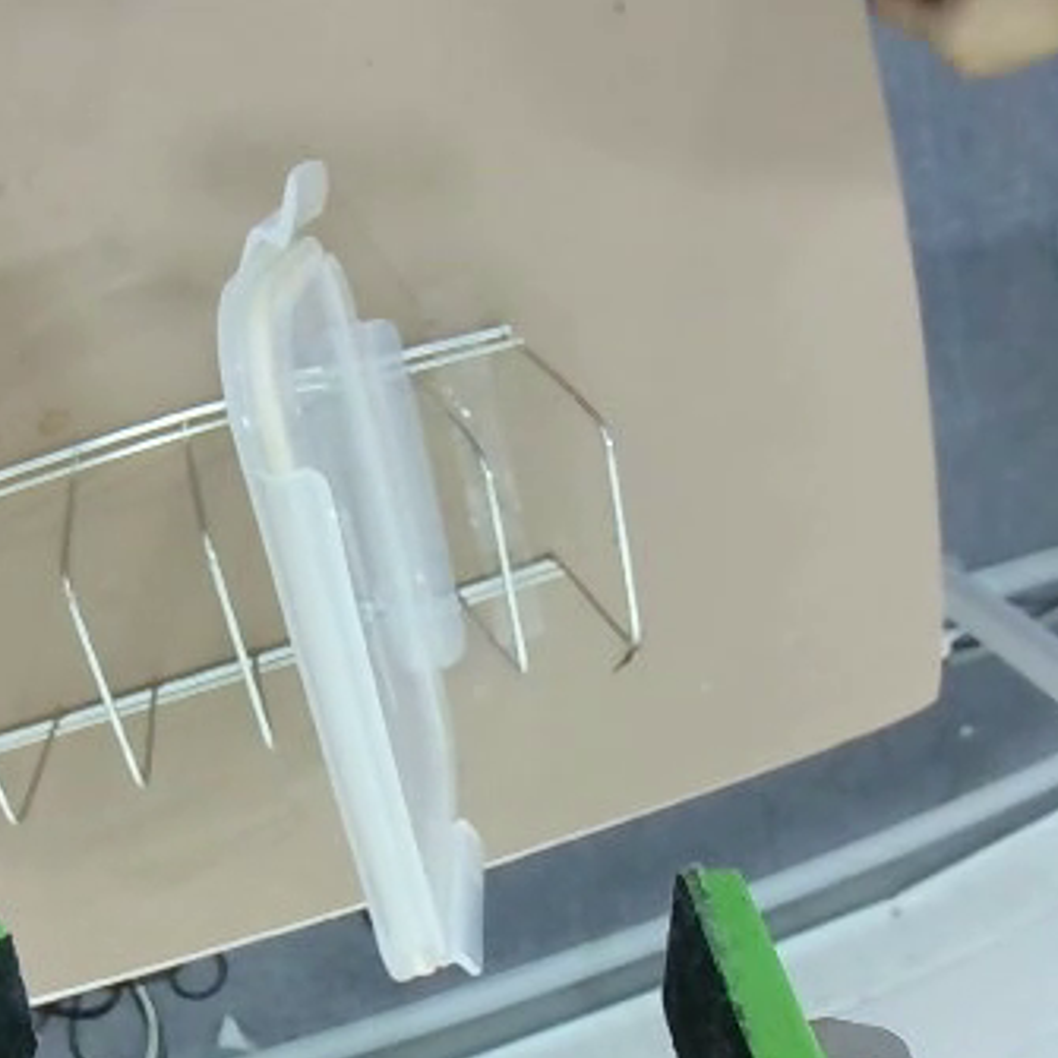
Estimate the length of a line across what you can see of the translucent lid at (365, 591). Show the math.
Real size ≈ 17.9 cm
Endpoints: (276, 215), (454, 962)
Size in pixels = sqrt((454 - 276)^2 + (962 - 215)^2) = 768 px
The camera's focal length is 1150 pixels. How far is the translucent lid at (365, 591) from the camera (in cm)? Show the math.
Distance from the camera = focal length * real size / size in pixels = 1150 * 17.9 / 768 = 26.8 cm
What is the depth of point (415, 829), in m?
0.258
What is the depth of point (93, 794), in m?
0.419
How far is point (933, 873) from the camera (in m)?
1.644
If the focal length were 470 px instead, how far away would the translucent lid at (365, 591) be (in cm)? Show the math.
Distance from the camera = focal length * real size / size in pixels = 470 * 17.9 / 768 = 11.0 cm
